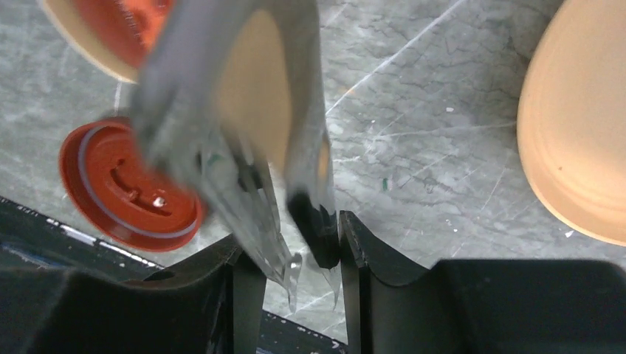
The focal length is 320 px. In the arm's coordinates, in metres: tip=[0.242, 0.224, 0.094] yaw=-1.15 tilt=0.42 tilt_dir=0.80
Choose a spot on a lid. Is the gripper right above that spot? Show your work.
Lid: pixel (142, 210)
Where the gripper would land: (331, 145)
Gap right in the image ≈ -0.158 m
Gap up in the image ≈ -0.063 m
Image right, in the arm's axes = (cos(yaw), sin(yaw)) = (cos(-1.15), sin(-1.15)) = (0.408, -0.913)
Image up, in the arm's axes = (-sin(yaw), cos(yaw)) = (0.913, 0.408)
Move = gap right × image right + gap up × image up = -0.158 × (0.408, -0.913) + (-0.063) × (0.913, 0.408) = (-0.122, 0.119) m
Goal = tip + move = (0.242, 0.224) + (-0.122, 0.119) = (0.120, 0.343) m
Length of the move = √((-0.122)² + 0.119²) = 0.170 m
Lined up (within 0.02 m)? 0.170 ≥ 0.02, so no
